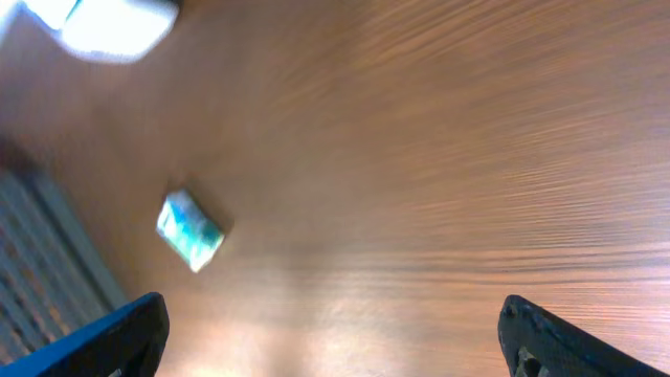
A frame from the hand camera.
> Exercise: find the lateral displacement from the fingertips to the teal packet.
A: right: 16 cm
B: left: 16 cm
B
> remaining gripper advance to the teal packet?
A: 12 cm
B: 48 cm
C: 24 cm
C
